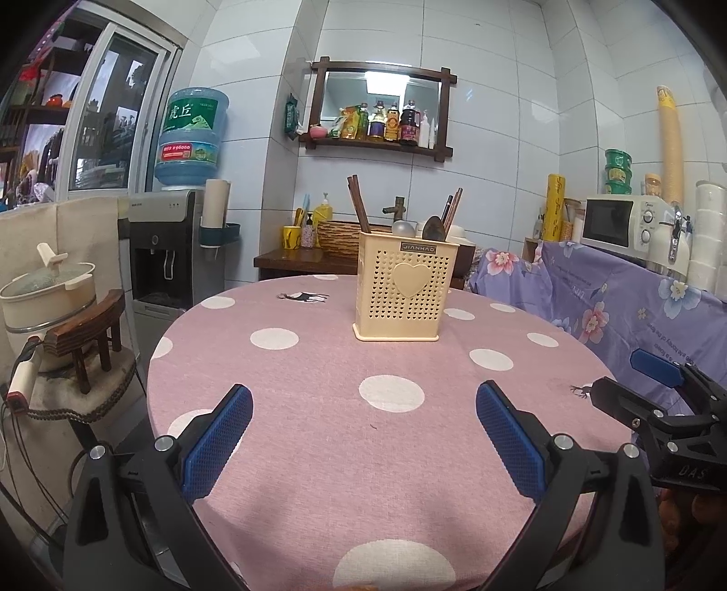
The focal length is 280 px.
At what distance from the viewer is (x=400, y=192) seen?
52.43 inches

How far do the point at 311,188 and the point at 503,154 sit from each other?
106.5 centimetres

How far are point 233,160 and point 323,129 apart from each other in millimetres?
485

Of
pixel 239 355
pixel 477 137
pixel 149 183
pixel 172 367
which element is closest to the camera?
pixel 172 367

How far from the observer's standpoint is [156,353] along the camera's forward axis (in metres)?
0.29

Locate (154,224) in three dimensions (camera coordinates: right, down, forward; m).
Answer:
(-0.726, -0.278, 0.735)

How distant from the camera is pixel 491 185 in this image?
128.9cm

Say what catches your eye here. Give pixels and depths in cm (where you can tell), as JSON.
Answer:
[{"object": "pot", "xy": [49, 291]}, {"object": "round pink polka-dot table", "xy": [317, 431], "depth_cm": 22.3}, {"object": "microwave", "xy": [623, 223]}, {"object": "metal spoon", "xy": [404, 228]}, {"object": "dark spoon", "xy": [433, 228], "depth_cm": 41.6}, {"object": "floral purple cloth", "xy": [636, 309]}]

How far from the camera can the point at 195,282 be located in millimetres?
861

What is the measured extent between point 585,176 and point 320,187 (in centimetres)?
140.8

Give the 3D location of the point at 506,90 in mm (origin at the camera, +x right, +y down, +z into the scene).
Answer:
(818, -1237, 1087)

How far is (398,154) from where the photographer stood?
127.2 centimetres

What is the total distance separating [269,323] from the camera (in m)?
0.43

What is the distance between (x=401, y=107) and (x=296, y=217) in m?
0.80

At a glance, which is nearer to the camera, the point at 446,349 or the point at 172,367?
the point at 172,367

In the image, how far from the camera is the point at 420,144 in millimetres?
1176

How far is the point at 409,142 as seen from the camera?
3.777ft

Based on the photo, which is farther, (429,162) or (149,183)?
(429,162)
